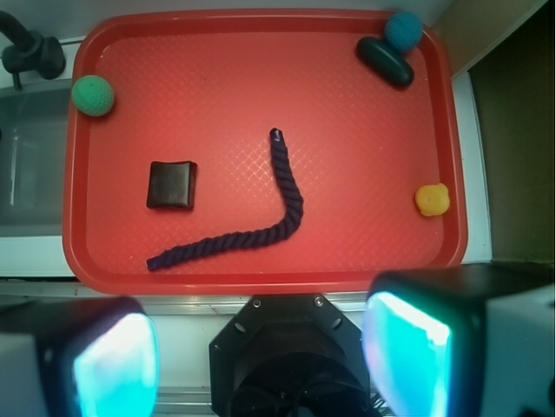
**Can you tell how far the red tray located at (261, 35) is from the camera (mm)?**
Roughly 309 millimeters from the viewpoint.

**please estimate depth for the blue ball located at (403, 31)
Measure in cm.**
Roughly 29.1 centimeters from the viewpoint.

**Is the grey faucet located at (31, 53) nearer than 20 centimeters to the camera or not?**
No

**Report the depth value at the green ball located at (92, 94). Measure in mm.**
Its depth is about 267 millimeters.

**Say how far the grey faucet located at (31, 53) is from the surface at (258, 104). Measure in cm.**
Around 24.7 centimeters.

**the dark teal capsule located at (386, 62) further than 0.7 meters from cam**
No

